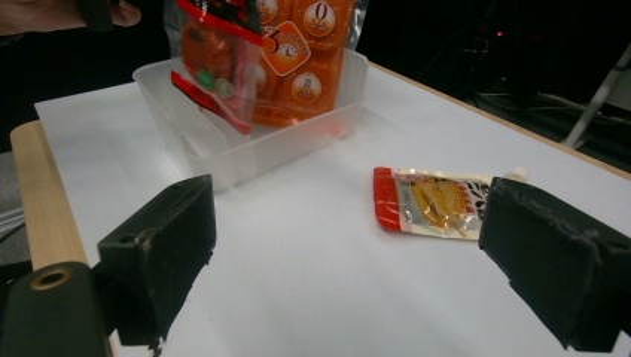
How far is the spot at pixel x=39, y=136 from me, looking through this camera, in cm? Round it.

42

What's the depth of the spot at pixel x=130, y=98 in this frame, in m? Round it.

0.48

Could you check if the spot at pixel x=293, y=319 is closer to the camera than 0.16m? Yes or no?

No

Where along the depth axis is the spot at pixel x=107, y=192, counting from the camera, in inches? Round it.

13

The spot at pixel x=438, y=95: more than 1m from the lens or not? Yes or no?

No

